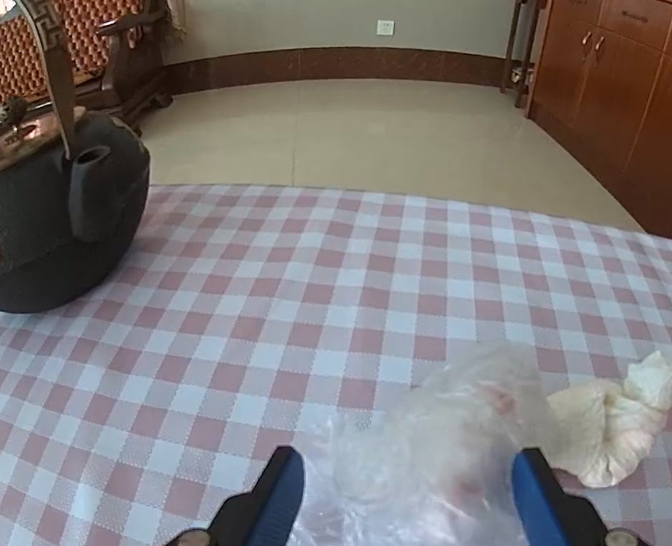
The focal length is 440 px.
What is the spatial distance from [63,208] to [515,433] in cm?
21.7

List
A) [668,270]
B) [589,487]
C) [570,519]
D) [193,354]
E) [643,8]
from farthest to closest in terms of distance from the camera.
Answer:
1. [643,8]
2. [668,270]
3. [193,354]
4. [589,487]
5. [570,519]

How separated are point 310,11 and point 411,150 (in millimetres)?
1151

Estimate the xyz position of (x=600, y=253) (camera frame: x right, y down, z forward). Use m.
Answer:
(0.170, -0.018, 0.247)

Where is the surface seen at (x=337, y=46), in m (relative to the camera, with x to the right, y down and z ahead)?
(-0.032, -1.224, 2.123)

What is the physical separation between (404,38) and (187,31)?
3.803 feet

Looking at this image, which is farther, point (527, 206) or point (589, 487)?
point (527, 206)

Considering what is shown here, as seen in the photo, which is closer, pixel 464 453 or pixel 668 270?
pixel 464 453

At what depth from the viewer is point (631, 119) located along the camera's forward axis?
3.666 ft

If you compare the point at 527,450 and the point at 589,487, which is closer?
the point at 527,450

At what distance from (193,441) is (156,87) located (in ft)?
7.32

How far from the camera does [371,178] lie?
133.5 centimetres

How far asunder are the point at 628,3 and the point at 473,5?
43.74 inches

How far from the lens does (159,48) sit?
6.405 feet

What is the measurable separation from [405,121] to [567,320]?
1.68 meters

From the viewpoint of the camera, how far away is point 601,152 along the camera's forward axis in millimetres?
1306

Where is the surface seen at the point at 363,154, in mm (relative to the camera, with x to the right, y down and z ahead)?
(85, -416, 1479)

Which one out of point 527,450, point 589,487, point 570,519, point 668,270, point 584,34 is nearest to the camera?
point 570,519

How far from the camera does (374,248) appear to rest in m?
0.25

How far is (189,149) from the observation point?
61.86 inches

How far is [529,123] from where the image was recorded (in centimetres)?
179.5

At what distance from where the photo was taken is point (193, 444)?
0.16 metres

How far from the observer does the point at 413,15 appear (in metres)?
2.02
